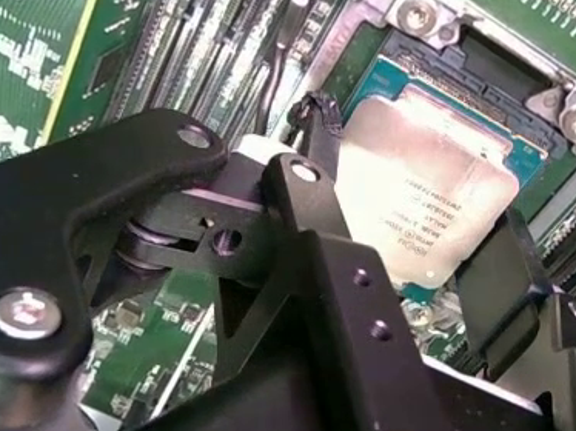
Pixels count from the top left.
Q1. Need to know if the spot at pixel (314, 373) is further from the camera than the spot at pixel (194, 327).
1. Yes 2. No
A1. 2

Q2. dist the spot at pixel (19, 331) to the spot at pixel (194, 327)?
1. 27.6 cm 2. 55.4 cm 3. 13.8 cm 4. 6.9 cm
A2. 3

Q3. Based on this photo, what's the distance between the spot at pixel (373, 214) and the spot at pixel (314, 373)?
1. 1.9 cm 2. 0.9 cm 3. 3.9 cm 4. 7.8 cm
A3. 4

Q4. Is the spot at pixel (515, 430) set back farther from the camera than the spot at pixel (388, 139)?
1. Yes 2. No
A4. 2

